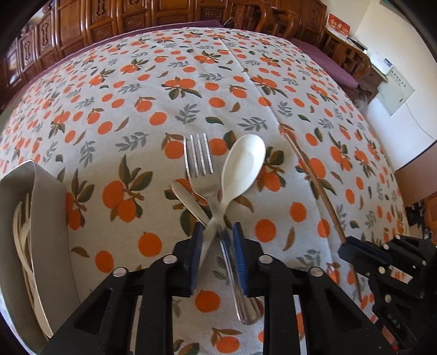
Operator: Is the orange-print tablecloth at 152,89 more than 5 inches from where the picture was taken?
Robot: Yep
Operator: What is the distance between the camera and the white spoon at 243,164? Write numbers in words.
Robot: Six inches
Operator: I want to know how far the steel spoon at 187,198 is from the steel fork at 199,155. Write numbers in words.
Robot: Two inches
